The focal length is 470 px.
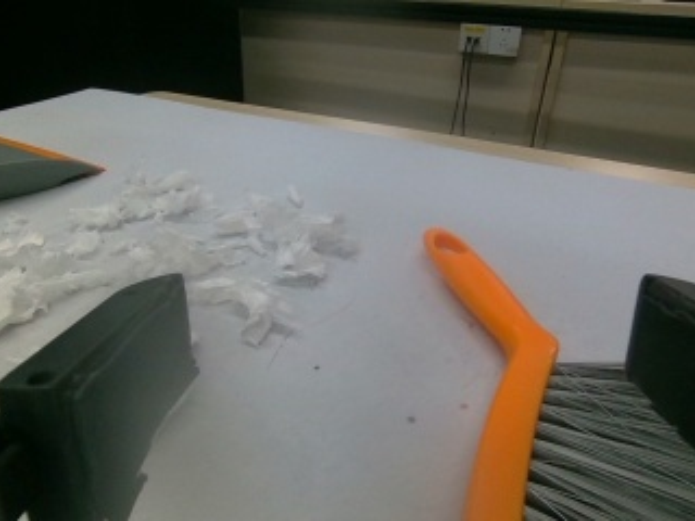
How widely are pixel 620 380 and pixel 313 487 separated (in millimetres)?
129

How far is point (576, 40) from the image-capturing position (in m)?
1.27

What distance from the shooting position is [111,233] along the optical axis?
0.30m

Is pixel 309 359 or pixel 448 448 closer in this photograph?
pixel 448 448

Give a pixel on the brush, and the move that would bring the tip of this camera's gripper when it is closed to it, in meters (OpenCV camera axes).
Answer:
(524, 367), offset (0.058, 0.037, 0.075)

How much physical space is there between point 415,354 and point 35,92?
108.2 cm

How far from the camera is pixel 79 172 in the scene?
371 mm

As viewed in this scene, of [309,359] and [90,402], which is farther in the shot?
[309,359]

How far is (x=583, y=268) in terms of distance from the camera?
266mm

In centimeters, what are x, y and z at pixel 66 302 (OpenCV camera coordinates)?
(-14.1, 2.1, 24.1)

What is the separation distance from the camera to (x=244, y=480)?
0.16m

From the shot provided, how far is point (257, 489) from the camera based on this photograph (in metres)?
0.16

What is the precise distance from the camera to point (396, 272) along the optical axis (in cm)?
26.3

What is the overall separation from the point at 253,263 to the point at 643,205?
283 mm

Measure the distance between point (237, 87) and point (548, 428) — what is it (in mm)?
1497

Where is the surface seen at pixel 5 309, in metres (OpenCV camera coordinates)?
(-0.161, 0.023, 0.227)

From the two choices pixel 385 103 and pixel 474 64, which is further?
pixel 385 103

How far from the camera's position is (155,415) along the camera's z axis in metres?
0.08
